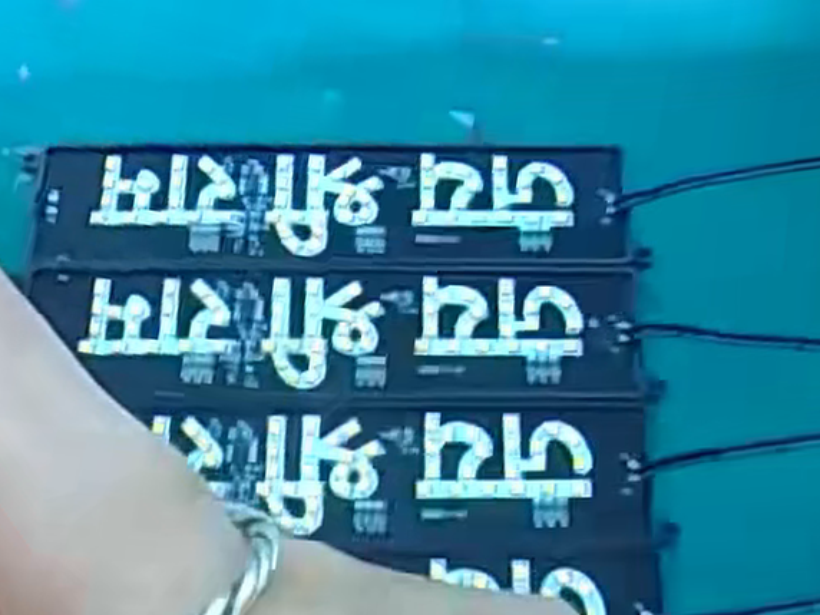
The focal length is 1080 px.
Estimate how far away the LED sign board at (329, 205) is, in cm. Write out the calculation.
Edge pixels: (36, 209), (610, 201)
Physical size ≈ 16.8 cm
Size in the image = √((610 - 36)² + (209 - 201)²) = 574 px
Depth = focal length · physical size / size in the image = 1080 · 16.8 / 574 = 31.6 cm
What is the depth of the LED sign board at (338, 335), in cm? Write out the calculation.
Edge pixels: (60, 335), (628, 338)
Physical size ≈ 15.9 cm
Size in the image = √((628 - 60)² + (338 - 335)²) = 568 px
Depth = focal length · physical size / size in the image = 1080 · 15.9 / 568 = 30.2 cm
